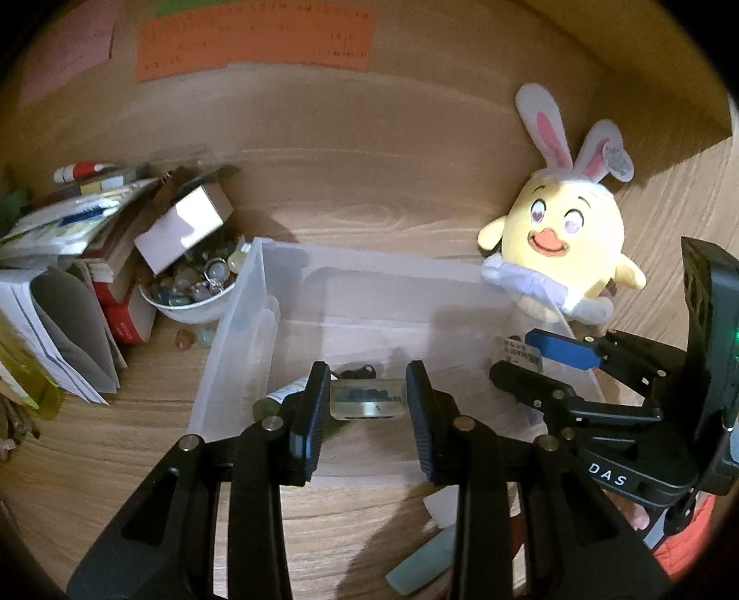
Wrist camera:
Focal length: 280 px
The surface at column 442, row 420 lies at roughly 7.7 cm from the camera.
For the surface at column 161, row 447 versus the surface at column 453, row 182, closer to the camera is the surface at column 161, row 447.
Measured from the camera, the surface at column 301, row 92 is 18.8 cm away.
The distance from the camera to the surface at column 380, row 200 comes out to 28.8 cm.
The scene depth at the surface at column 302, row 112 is 20.2 cm.
